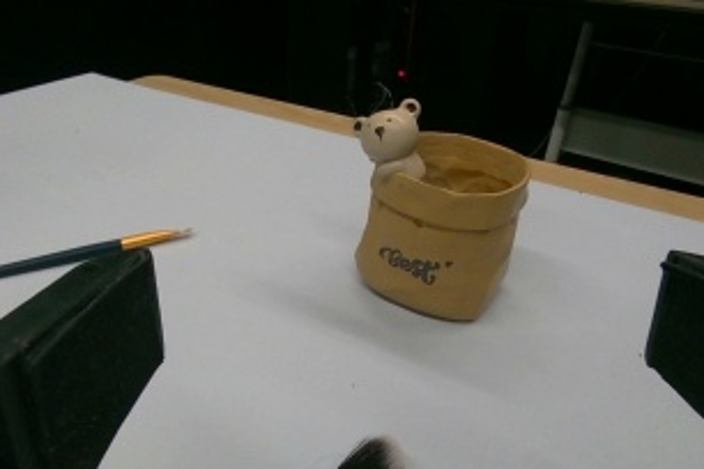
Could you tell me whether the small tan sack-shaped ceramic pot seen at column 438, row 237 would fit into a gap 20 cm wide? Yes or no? yes
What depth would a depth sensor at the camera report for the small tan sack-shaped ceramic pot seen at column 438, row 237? about 23.5 cm
